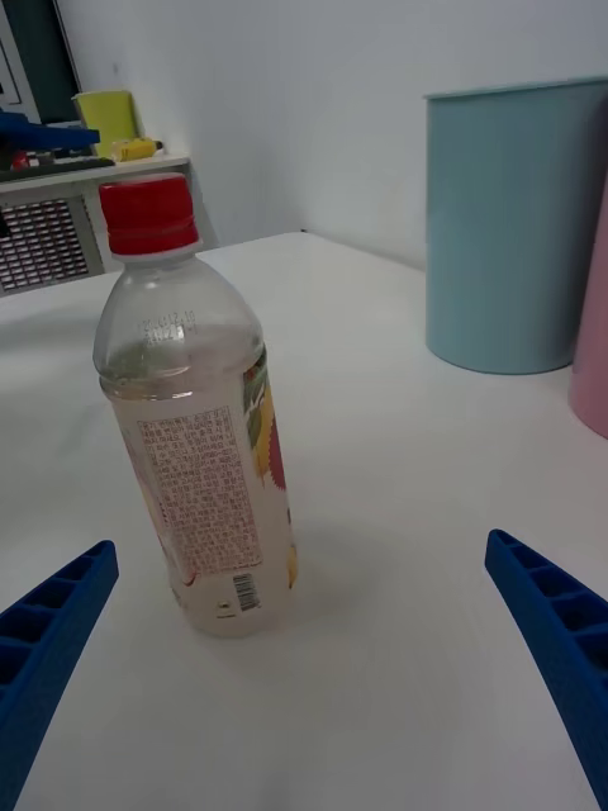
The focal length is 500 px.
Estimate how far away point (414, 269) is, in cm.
72.4
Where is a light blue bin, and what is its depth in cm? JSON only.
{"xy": [513, 200], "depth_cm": 36.4}
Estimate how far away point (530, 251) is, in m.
0.38
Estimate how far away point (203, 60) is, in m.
1.17
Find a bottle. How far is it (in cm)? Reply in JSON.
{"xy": [186, 378], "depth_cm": 17.5}
